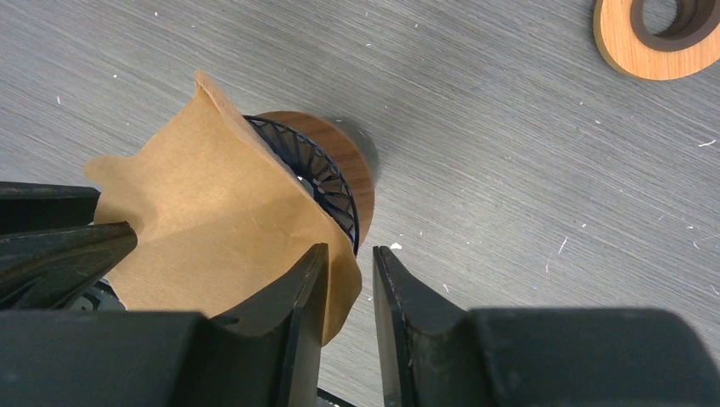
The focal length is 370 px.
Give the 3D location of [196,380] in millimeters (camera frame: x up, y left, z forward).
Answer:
(-18, 16, 38)

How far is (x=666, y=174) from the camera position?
1.018 ft

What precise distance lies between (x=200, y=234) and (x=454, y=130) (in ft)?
0.79

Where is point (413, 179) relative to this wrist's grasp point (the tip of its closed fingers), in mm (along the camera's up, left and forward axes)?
(45, -56, 190)

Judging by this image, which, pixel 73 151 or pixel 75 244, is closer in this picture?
pixel 75 244

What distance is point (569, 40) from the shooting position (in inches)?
11.58

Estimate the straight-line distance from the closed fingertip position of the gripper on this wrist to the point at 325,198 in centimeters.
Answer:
2.4

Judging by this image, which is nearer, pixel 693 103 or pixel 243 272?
pixel 243 272

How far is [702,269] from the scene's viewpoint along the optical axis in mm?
327

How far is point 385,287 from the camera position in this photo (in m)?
0.10

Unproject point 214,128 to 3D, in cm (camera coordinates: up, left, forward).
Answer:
(3.0, 5.3, 13.9)

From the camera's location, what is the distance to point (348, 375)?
0.40m

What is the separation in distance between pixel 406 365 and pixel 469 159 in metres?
0.29

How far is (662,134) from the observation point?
303 millimetres

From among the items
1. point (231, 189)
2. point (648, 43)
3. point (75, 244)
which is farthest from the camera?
point (648, 43)

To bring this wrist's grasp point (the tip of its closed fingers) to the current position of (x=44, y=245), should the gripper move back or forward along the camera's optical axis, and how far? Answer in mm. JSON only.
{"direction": "back", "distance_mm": 41}

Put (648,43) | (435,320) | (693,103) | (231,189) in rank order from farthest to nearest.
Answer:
1. (693,103)
2. (648,43)
3. (231,189)
4. (435,320)

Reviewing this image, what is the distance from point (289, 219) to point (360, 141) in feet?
0.67

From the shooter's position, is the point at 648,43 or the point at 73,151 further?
the point at 73,151

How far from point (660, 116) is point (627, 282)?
0.15 metres

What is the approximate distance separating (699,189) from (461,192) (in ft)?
0.65

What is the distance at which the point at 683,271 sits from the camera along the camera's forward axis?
12.96 inches

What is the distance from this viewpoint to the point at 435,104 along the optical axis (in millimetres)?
320

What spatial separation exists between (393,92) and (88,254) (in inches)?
10.27

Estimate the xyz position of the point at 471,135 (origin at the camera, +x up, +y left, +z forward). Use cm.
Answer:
(6.4, -10.2, 32.3)

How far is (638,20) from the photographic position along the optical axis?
26.6 centimetres

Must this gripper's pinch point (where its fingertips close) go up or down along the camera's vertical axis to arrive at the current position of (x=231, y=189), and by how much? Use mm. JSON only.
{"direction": "up", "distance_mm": 25}
